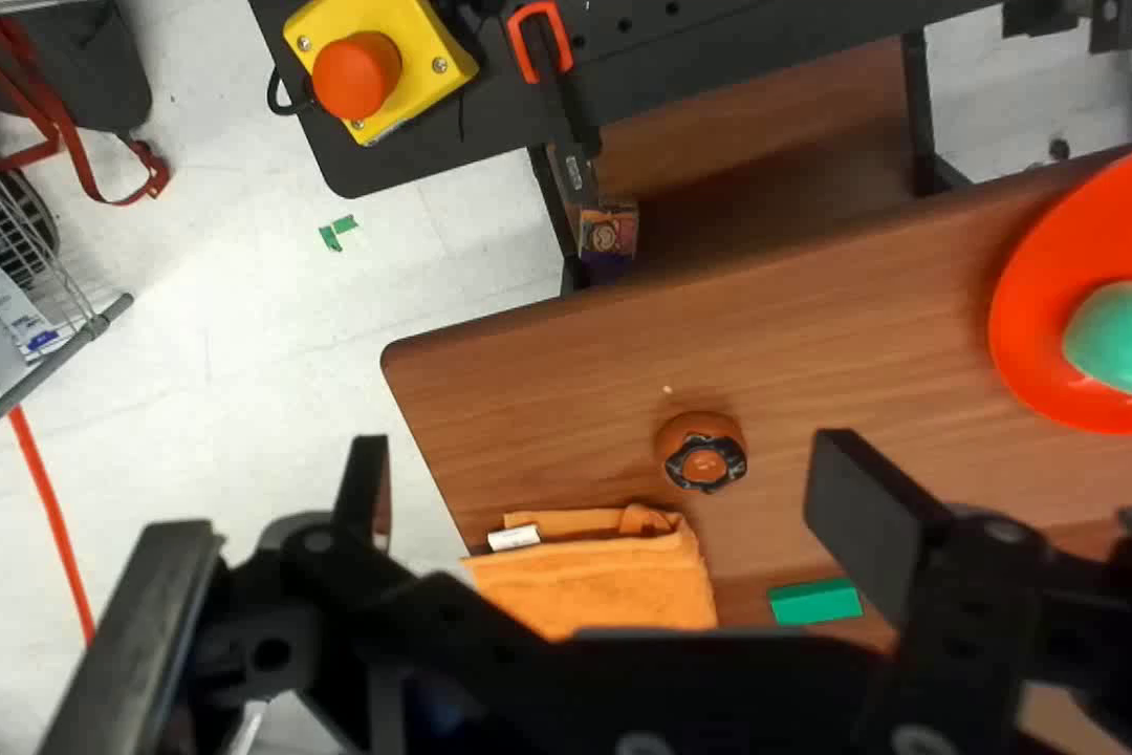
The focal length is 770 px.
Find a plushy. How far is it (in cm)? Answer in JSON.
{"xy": [1106, 336], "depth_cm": 41.8}
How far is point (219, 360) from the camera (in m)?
1.603
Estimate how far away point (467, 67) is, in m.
0.427
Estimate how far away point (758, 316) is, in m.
0.498
